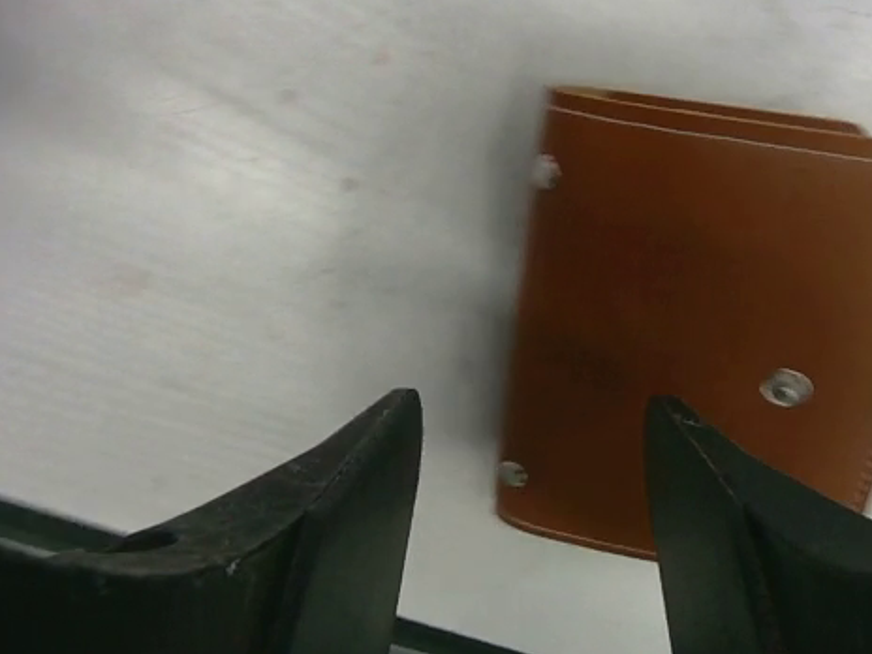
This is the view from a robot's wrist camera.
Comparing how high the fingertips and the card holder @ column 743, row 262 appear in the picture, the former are lower.
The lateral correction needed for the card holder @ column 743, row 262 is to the right.
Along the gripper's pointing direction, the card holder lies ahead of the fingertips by 1.9 cm.
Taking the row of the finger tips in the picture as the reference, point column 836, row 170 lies above it.
